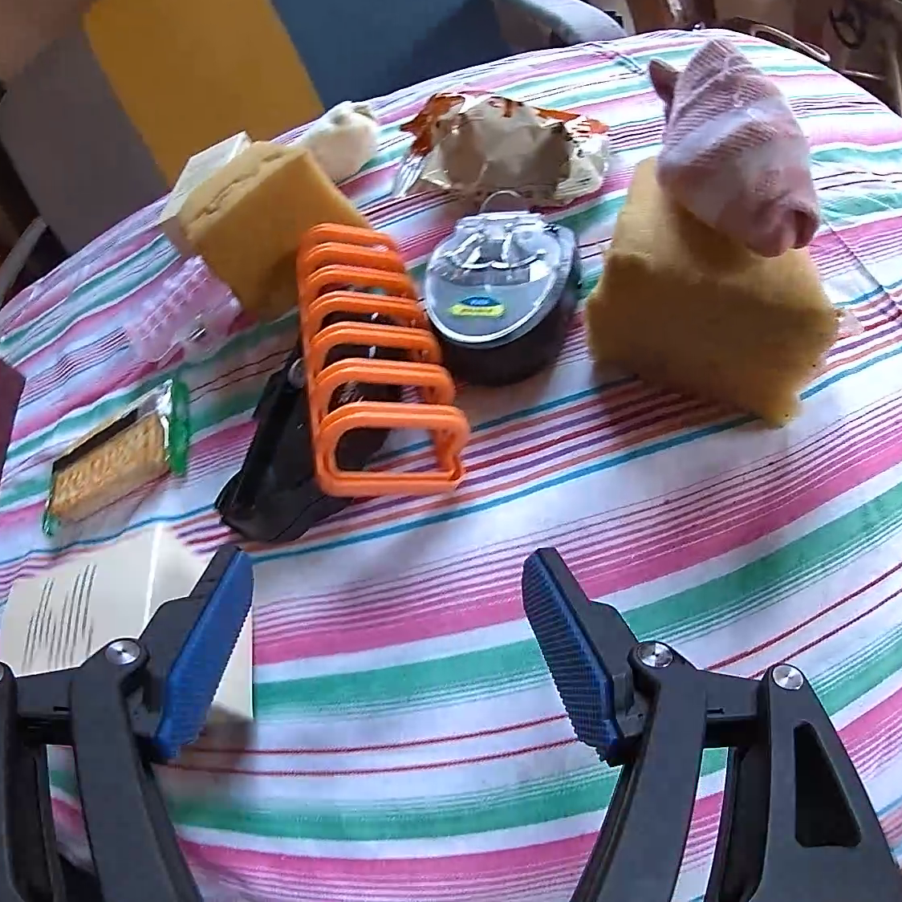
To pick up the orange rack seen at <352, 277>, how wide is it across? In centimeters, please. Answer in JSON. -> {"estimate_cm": 4.7}
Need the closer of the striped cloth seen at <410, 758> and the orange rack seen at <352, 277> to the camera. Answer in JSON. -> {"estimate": "striped cloth"}
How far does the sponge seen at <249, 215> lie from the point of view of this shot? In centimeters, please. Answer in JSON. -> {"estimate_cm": 20.2}
